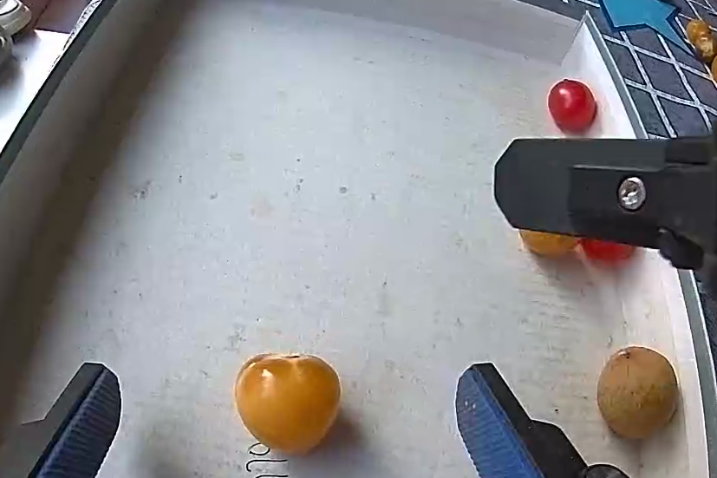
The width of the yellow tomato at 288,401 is 2.4 centimeters.
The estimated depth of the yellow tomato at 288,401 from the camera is 11.4 centimeters.
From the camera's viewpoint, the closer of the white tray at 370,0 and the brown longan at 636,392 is the brown longan.
